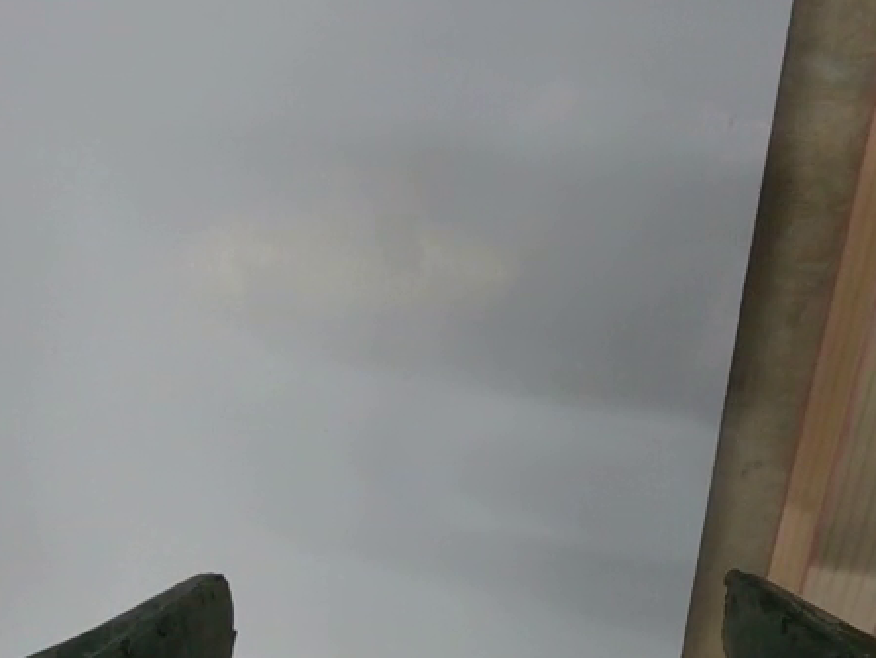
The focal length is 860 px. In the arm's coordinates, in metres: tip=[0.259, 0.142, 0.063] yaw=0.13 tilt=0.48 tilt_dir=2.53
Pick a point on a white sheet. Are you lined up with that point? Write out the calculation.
White sheet: at (228, 256)
Going straight down, the gripper lands at: (554, 466)
Gap right in the image ≈ -0.077 m
Gap up in the image ≈ 0.039 m
Image right, in the arm's axes = (cos(yaw), sin(yaw)) = (cos(0.13), sin(0.13)) = (0.992, 0.130)
Image up, in the arm's axes = (-sin(yaw), cos(yaw)) = (-0.130, 0.992)
Move = gap right × image right + gap up × image up = -0.077 × (0.992, 0.130) + 0.039 × (-0.130, 0.992) = (-0.081, 0.029) m
Target = tip + move = (0.259, 0.142) + (-0.081, 0.029) = (0.178, 0.171) m
Distance to move = √((-0.081)² + 0.029²) = 0.086 m
Lined up (within 0.02 m)? 0.086 ≥ 0.02, so no
